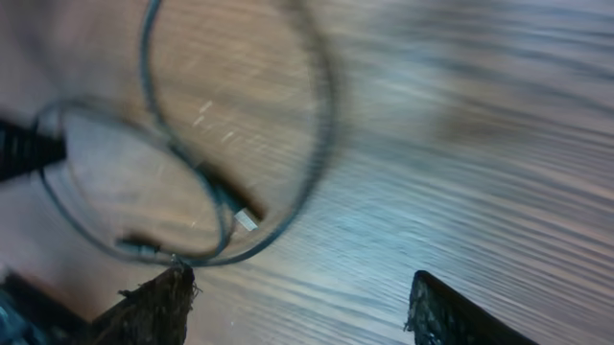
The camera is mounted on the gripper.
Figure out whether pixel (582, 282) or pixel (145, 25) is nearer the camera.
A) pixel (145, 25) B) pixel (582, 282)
B
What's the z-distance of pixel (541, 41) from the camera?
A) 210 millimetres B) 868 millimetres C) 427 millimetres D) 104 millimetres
D
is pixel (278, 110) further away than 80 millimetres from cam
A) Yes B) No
A
